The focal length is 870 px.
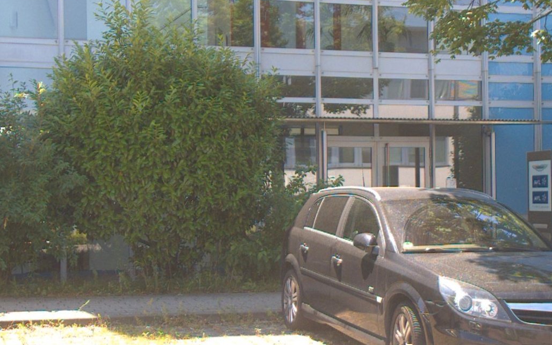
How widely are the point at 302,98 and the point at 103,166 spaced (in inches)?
239

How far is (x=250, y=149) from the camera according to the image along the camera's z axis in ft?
40.2

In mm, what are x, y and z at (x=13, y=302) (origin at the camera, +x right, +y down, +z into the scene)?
(-3183, 1501, 10484)

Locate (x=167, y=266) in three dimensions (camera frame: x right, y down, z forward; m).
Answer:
(-1.54, 1.27, 12.30)

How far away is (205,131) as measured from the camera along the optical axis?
11766 mm

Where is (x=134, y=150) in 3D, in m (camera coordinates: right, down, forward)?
(-1.86, -0.27, 11.36)

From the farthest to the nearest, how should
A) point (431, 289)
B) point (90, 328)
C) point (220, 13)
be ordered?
1. point (220, 13)
2. point (90, 328)
3. point (431, 289)

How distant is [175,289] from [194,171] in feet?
5.07

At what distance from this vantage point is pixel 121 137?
1131 centimetres

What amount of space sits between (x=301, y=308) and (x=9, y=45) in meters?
8.48

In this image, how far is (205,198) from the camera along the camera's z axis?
1186 cm

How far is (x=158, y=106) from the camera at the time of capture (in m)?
11.7

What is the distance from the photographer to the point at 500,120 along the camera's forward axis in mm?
17827

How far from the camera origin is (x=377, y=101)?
1705 cm

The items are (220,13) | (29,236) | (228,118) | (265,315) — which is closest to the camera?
(265,315)

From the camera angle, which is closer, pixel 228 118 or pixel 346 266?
pixel 346 266

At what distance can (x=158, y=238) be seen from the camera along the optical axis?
11856 mm

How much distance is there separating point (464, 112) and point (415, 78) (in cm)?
188

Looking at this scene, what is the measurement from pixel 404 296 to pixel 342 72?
34.3ft

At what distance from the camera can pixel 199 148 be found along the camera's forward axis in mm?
11698

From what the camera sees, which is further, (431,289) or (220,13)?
(220,13)

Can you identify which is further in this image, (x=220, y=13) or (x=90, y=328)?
(x=220, y=13)

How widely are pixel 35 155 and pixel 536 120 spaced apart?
436 inches
